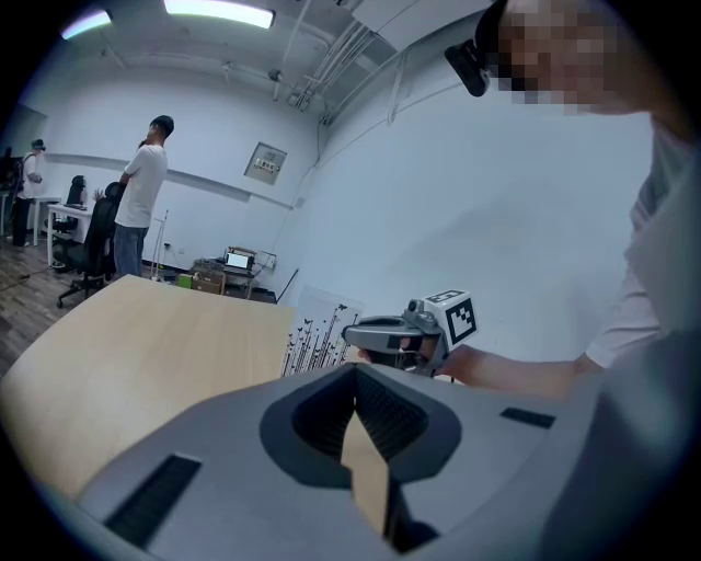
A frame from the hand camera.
the surface at column 230, row 225 → the surface at column 354, row 218 length (cm) = 212.0
distant one of the surface at column 354, row 218, the surface at column 230, row 228 = surface at column 230, row 228
distance camera to the surface at column 230, row 225 (cm) = 208.1
the surface at column 257, row 147 camera depth (cm) = 183.0
the surface at column 440, row 309 depth estimate (cm) = 20.2
the surface at column 386, row 212 to the surface at column 440, row 309 dist (cm) = 72.2
farther item, the surface at column 386, row 212 vs the surface at column 245, row 313 = surface at column 386, row 212
